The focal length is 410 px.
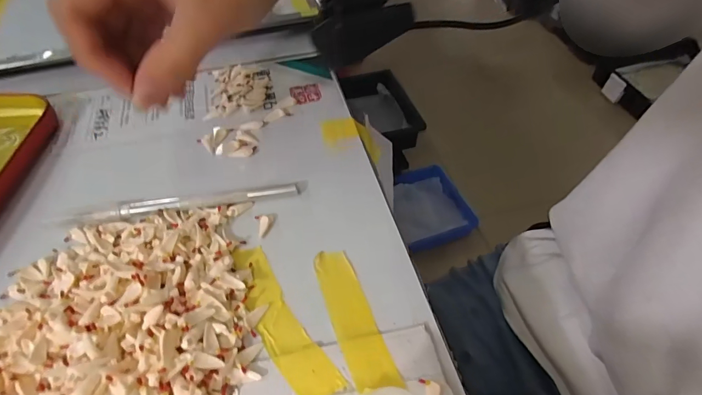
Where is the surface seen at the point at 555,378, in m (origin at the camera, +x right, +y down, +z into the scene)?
(0.146, 0.129, 0.291)

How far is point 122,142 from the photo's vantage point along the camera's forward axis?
292 mm

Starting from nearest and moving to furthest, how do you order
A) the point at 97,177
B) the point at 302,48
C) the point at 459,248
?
1. the point at 97,177
2. the point at 302,48
3. the point at 459,248

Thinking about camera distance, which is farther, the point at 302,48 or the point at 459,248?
the point at 459,248

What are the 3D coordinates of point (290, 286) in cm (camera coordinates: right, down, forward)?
(-3.2, 4.6, 21.3)

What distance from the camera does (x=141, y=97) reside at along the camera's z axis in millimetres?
204

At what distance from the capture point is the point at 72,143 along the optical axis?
28.7cm

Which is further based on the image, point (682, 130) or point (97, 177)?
point (97, 177)

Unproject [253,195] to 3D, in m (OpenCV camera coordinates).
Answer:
(-0.059, -0.001, 0.245)

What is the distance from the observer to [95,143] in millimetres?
289

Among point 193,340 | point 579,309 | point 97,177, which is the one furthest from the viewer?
point 579,309

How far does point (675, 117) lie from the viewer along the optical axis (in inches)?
8.04

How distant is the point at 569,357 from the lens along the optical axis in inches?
11.54

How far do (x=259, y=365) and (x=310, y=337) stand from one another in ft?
0.09

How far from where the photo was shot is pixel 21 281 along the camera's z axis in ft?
0.70

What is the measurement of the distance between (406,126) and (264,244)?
100.5 cm

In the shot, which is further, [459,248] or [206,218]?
[459,248]

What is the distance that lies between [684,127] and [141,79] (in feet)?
0.88

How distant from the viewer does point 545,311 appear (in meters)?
0.32

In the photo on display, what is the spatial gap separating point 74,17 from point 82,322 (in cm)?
13.7

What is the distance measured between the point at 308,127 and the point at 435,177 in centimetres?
94.3

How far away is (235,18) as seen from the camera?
0.20 m

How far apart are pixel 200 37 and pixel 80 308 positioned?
141 millimetres
